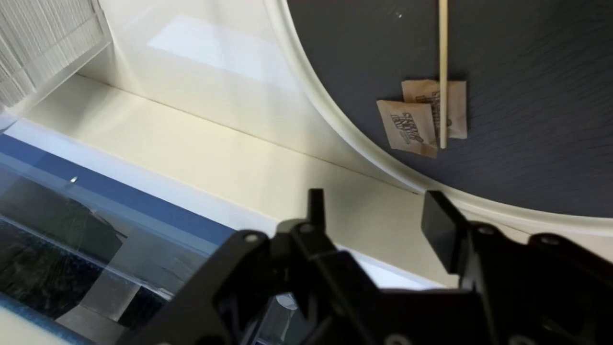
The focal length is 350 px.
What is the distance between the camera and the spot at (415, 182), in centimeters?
I'd estimate 38.0 cm.
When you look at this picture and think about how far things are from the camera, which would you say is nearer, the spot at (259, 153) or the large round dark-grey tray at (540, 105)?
The large round dark-grey tray at (540, 105) is closer to the camera.
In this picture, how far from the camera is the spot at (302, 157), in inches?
About 18.4 in.
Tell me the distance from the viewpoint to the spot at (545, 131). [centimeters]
Around 27.6 cm.
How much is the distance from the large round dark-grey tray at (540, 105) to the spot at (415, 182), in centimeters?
They're about 14.5 cm apart.
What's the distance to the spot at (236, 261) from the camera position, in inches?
4.1 in from the camera.
